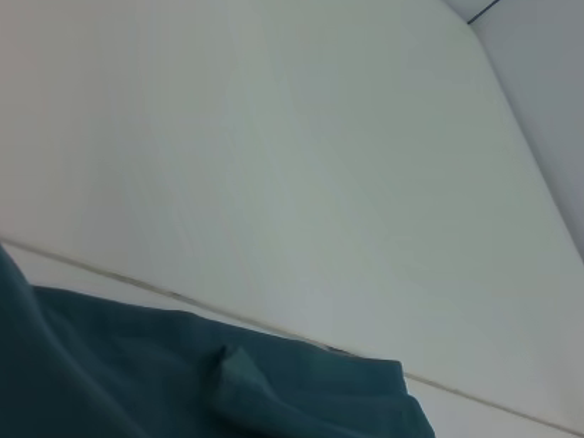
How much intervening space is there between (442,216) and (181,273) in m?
0.320

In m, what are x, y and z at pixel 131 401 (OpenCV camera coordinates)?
(-0.058, 0.067, 0.320)

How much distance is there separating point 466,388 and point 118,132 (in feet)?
0.892

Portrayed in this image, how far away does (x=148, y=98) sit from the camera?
17.87 inches

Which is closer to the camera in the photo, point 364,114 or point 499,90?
point 364,114

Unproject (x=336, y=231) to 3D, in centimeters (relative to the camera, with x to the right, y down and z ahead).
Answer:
(2.7, 0.7, 52.8)

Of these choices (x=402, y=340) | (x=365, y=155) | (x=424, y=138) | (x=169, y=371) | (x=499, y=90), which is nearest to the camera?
(x=169, y=371)

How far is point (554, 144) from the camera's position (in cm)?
95.6

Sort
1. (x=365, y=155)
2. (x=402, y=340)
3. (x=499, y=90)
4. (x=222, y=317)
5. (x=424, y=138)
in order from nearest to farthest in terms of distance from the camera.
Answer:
(x=222, y=317) → (x=402, y=340) → (x=365, y=155) → (x=424, y=138) → (x=499, y=90)

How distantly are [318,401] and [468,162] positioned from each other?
0.427 metres

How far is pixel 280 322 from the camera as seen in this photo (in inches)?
17.08

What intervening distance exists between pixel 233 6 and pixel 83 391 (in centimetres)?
39.2

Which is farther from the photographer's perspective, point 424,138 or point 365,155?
point 424,138

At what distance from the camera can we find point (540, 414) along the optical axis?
60.6 cm

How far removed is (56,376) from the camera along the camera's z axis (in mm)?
254

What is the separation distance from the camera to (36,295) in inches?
12.71

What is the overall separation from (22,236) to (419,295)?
29.9cm

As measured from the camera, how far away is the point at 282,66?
0.598 meters

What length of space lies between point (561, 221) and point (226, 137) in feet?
1.717

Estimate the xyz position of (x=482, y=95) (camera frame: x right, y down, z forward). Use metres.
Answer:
(0.208, -0.134, 0.940)

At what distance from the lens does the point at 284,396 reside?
0.391 metres

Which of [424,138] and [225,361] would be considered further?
[424,138]

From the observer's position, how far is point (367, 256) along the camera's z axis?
1.774 feet
